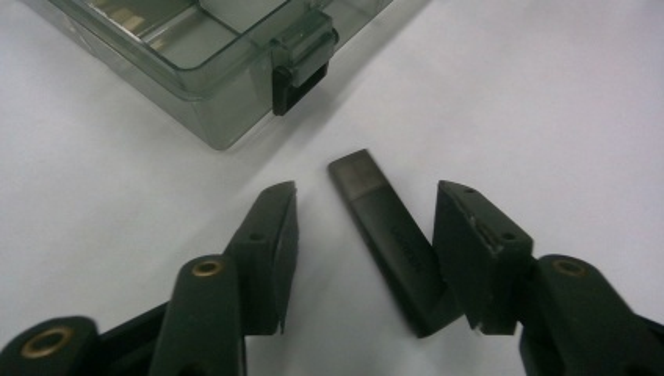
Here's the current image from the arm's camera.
farther from camera: point column 451, row 122 than the small dark flat bar at column 389, row 235? True or false?
true

the depth at point column 312, row 39? (Unit: cm)
~10.3 cm

Could you check if point column 229, row 126 is closer to the camera than 5 cm? True or false?
false

Which of point column 591, row 47 and point column 570, row 354 is the camera farther from?
point column 591, row 47

Is the separation between point column 19, row 231 and the camera under 7 cm? True or false?
false

Any idea how far point column 451, row 122 is from the small dark flat bar at column 389, row 235? (Unit: cm)
~6.0 cm

How far apart are point column 19, row 231 and point column 312, row 39 in real space, point to point? (Unit: cm)
~10.7 cm

distance camera point column 220, row 138
(Unit: cm)
~11.1 cm

